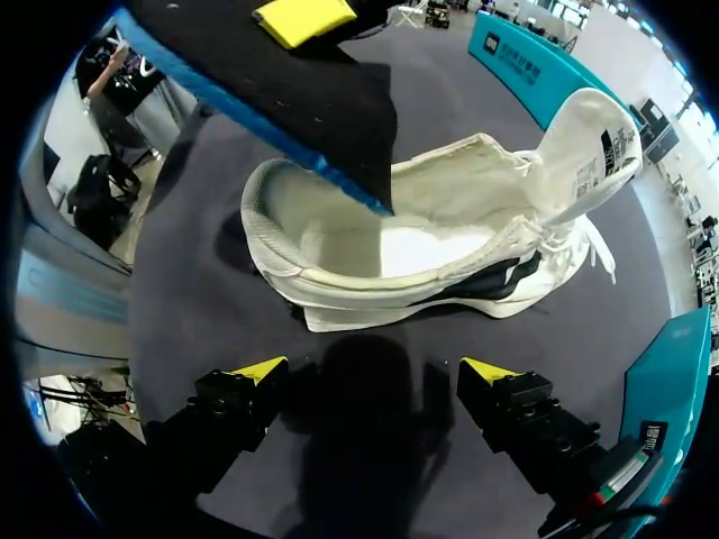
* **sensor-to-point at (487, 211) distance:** 17 cm.
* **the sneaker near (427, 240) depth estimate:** 19 cm.
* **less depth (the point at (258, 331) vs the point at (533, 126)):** The point at (258, 331).
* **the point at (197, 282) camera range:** 19 cm.
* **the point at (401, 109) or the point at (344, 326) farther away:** The point at (401, 109).
